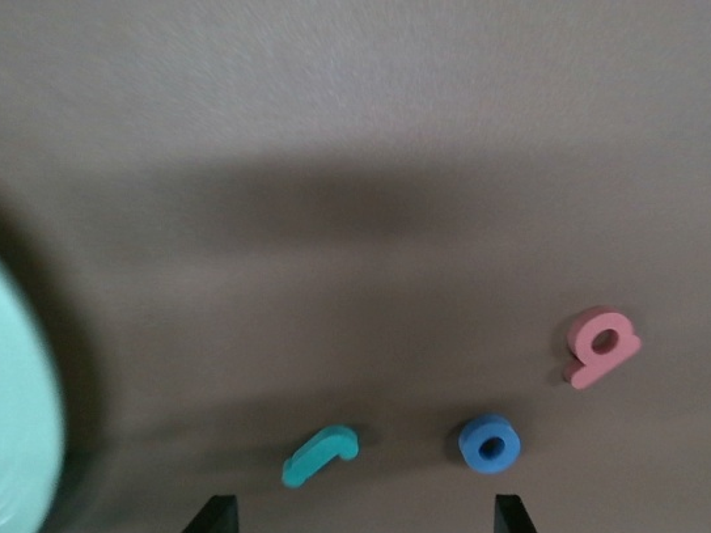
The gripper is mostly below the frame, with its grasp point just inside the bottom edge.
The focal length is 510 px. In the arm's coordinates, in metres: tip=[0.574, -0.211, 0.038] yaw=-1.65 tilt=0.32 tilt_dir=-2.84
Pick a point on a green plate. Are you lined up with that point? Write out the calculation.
Green plate: at (17, 392)
Where the gripper would land: (358, 432)
Offset right in the picture ~ -0.113 m
Offset up in the picture ~ 0.035 m
Picture right, in the arm's axes = (cos(yaw), sin(yaw)) = (cos(-1.65), sin(-1.65)) = (-0.079, -0.997)
Picture up, in the arm's axes = (-sin(yaw), cos(yaw)) = (0.997, -0.079)
Move = offset right * picture right + offset up * picture up = -0.113 * (-0.079, -0.997) + 0.035 * (0.997, -0.079) = (0.044, 0.110) m
Target = tip + move = (0.574, -0.211) + (0.044, 0.110) = (0.618, -0.101) m
Length of the move = sqrt(0.044**2 + 0.110**2) = 0.118 m
Lined up (within 0.02 m)? 0.118 >= 0.02, so no
